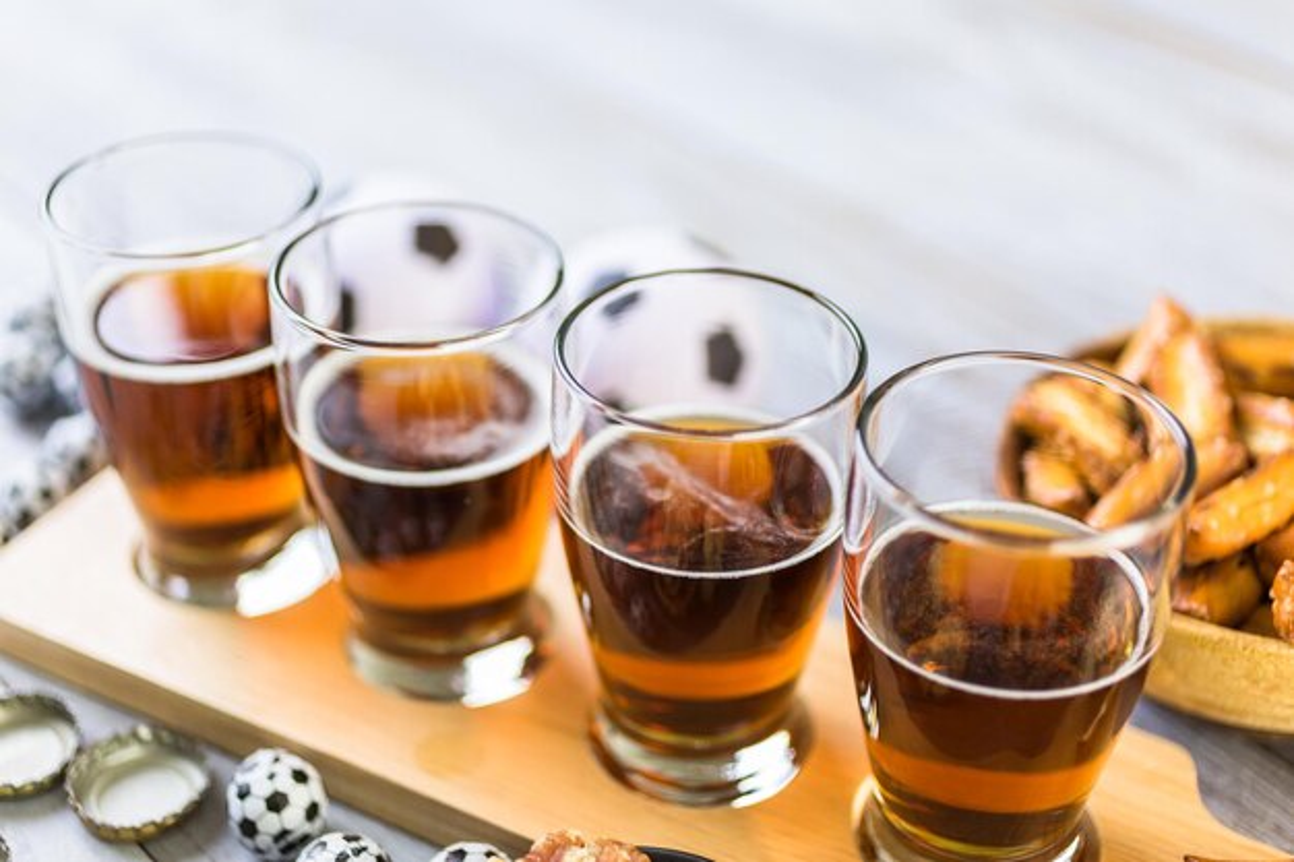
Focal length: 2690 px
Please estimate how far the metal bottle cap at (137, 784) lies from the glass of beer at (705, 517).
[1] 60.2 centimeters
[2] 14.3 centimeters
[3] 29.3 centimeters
2
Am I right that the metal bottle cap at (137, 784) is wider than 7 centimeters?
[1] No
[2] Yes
1
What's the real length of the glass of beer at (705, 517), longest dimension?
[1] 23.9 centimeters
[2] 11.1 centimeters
2
